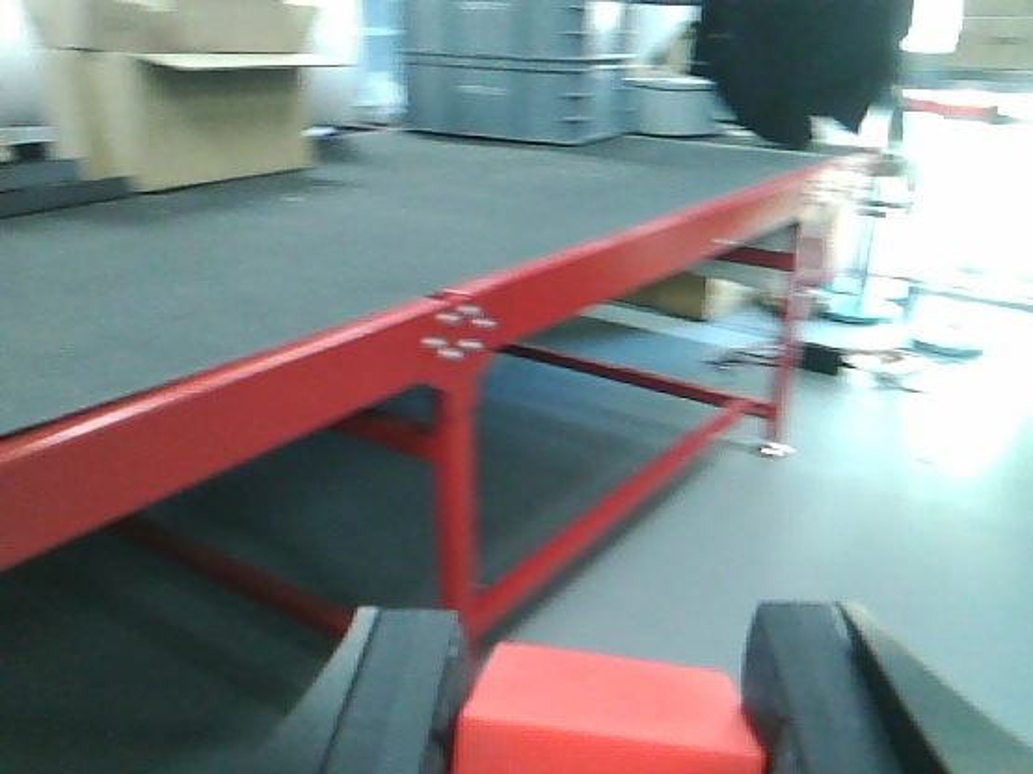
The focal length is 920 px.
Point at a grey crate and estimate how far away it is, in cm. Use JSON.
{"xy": [568, 103], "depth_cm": 215.2}
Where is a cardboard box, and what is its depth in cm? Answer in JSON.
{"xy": [168, 121], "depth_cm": 149.8}
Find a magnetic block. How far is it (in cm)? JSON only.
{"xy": [609, 773], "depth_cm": 9.9}
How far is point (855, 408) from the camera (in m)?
2.829
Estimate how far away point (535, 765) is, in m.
0.100
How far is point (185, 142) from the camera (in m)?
1.520
